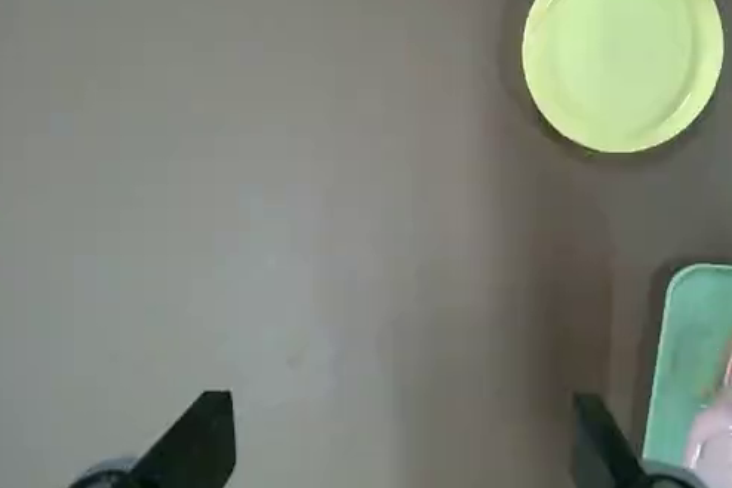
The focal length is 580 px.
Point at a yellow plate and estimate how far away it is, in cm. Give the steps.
Pixel: (624, 48)
Opposite edges: (522, 48), (723, 48)
Size in the image = 723 - 522 = 201 px
Actual size ~ 18.7 cm
Depth = focal length * actual size / size in the image = 580 * 18.7 / 201 = 54.0 cm
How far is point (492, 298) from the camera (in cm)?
57.0
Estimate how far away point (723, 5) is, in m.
0.538
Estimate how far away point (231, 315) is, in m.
0.569
